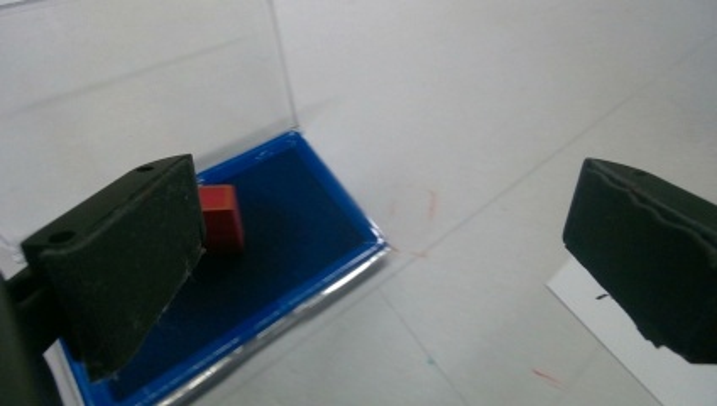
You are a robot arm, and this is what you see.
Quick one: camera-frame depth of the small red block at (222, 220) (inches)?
Roughly 5.4 inches.
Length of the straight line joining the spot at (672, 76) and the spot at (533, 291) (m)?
I'd say 0.270 metres.
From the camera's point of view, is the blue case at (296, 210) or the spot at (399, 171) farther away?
The spot at (399, 171) is further.
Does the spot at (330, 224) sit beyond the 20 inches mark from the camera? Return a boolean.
False
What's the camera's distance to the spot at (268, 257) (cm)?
It's roughly 16.7 centimetres from the lens.
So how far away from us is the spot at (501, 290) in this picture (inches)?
It's about 7.6 inches away.
